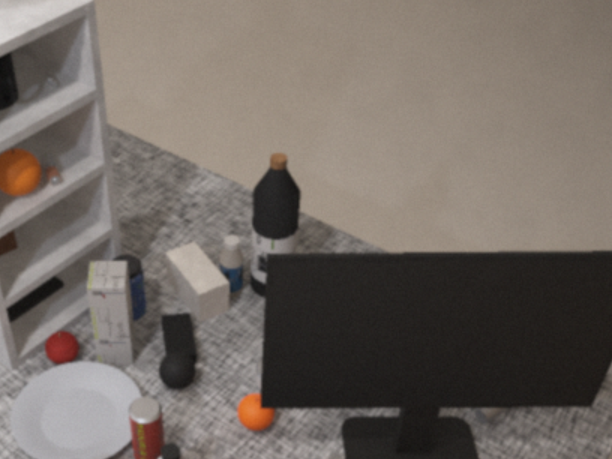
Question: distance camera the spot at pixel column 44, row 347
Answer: Its depth is about 5.2 feet.

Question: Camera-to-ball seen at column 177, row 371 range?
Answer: 4.9 feet or so.

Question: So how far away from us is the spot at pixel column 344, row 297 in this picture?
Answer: That's 3.9 feet.

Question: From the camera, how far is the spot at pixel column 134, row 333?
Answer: It's 5.2 feet away.

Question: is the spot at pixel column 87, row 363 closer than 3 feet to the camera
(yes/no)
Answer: no

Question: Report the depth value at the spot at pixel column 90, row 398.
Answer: Roughly 4.9 feet.

